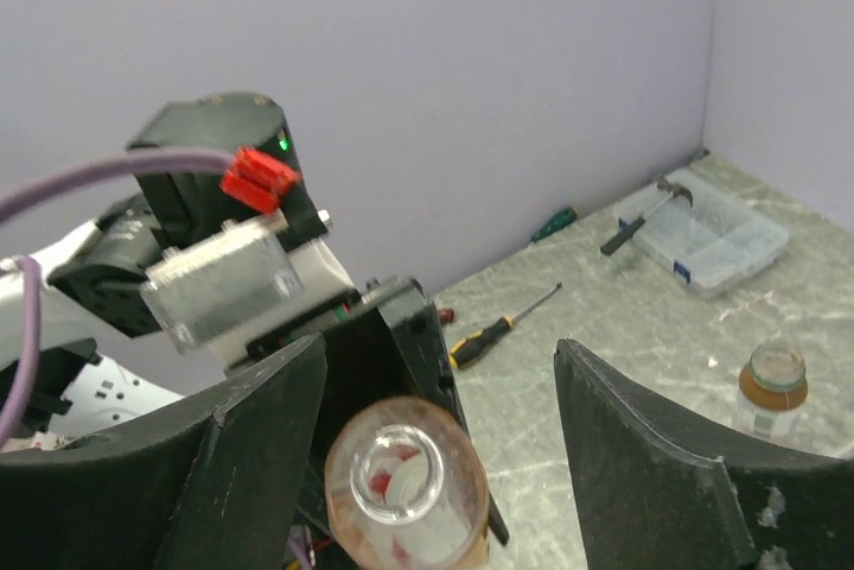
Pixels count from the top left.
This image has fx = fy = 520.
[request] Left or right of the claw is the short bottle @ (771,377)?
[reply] right
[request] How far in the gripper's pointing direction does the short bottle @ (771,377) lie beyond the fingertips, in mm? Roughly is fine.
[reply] 133
